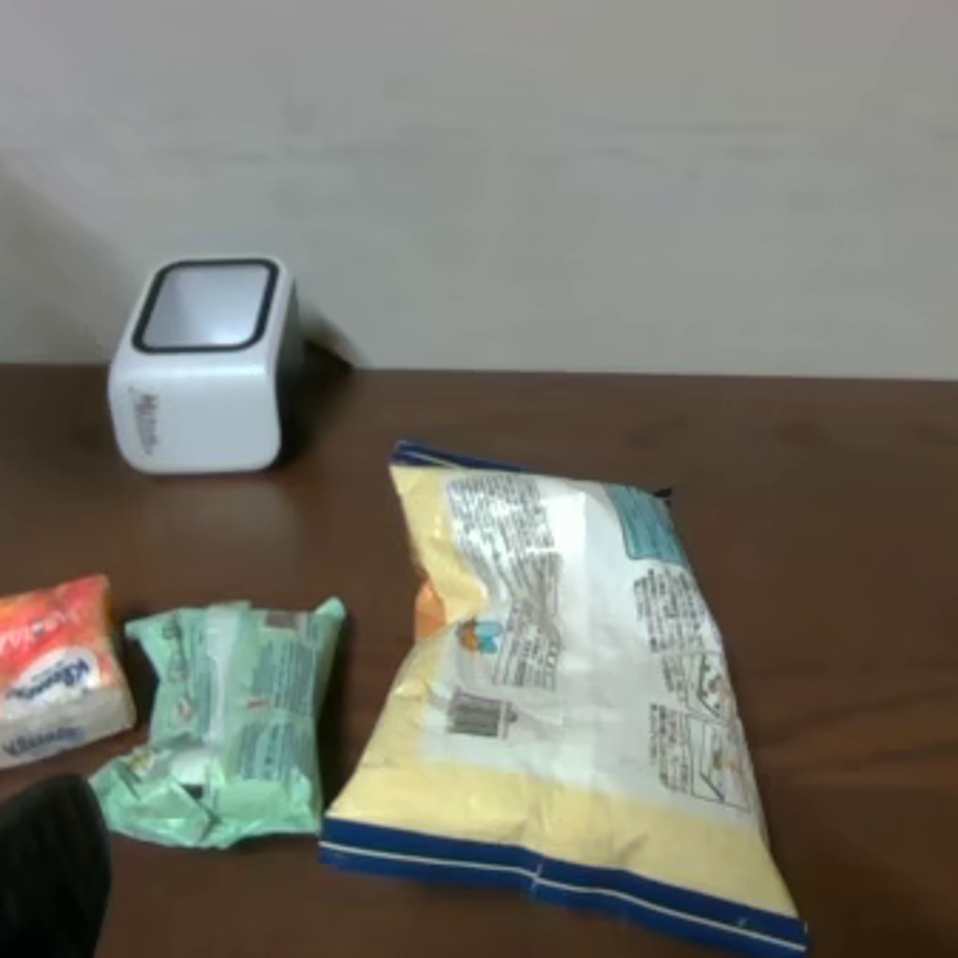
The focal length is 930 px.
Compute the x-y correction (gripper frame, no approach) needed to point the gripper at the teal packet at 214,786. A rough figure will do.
The alignment correction needed for the teal packet at 214,786 in the end effector's frame is 10 centimeters to the left and 12 centimeters down.
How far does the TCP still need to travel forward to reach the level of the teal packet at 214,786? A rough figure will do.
14 centimeters in the pointing direction.
